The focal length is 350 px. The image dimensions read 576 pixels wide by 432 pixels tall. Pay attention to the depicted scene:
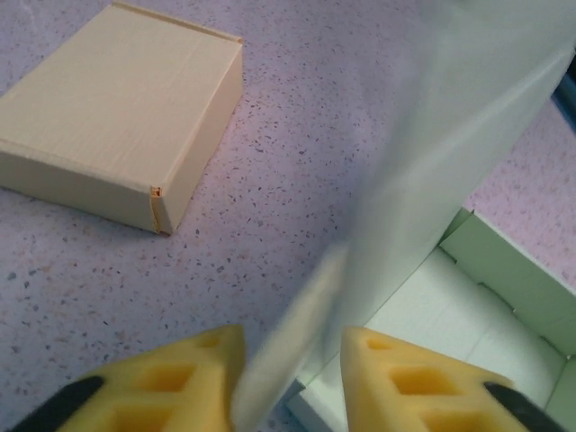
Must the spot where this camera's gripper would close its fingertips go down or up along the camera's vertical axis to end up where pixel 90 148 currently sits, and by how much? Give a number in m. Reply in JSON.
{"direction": "up", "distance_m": 0.069}

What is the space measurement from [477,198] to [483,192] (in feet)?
0.04

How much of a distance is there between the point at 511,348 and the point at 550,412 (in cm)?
3.5

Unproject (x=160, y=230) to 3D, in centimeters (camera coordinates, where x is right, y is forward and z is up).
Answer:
(-7.4, 20.2, -0.9)

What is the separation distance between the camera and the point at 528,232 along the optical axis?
26.7cm

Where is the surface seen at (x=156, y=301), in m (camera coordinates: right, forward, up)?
(-0.070, 0.186, -0.046)

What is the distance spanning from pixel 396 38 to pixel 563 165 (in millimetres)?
214

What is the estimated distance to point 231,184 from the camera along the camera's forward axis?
9.35 inches

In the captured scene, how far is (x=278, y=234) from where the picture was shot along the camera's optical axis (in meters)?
0.22

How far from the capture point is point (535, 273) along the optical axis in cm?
20.0

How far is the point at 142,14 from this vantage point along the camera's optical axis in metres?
0.25

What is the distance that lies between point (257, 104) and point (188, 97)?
0.266 feet

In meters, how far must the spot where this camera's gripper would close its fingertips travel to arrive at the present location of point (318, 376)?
0.10

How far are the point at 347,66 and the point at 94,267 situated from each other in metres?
0.28

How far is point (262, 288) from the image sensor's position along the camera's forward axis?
0.20 metres

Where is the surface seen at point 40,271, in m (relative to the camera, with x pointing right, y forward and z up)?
(-0.130, 0.182, -0.029)

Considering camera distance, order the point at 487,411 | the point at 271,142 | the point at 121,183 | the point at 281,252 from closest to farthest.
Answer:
the point at 487,411
the point at 121,183
the point at 281,252
the point at 271,142

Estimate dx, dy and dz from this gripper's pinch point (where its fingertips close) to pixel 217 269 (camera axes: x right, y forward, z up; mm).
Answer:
(-42, 110, 3)

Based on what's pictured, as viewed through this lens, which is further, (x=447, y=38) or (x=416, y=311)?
(x=447, y=38)

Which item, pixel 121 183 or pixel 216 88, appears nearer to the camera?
pixel 121 183

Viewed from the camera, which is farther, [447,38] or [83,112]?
[447,38]

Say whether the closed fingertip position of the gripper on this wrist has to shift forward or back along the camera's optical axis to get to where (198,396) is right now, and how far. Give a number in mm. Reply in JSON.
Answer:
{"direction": "back", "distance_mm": 35}

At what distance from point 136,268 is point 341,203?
13.8 cm

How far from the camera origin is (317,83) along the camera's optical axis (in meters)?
0.32

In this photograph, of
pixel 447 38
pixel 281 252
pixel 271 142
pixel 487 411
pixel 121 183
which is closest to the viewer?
pixel 487 411

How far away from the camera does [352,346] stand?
0.256 feet

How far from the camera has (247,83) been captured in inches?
11.71
